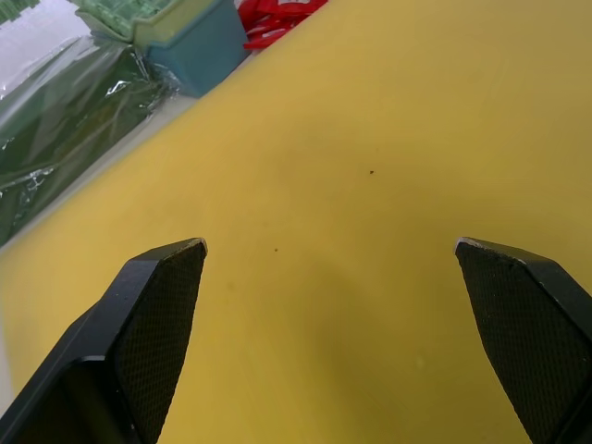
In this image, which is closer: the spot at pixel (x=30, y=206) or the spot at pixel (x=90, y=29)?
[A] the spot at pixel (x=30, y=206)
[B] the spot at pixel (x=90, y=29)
A
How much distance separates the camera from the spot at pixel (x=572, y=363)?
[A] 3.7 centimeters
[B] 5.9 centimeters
B
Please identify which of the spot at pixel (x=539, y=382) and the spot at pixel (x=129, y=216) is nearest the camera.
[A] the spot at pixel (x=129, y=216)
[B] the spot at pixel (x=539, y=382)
B
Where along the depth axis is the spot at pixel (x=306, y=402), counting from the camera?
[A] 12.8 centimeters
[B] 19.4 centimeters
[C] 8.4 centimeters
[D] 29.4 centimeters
A
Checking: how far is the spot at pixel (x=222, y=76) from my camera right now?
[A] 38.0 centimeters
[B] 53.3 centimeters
A
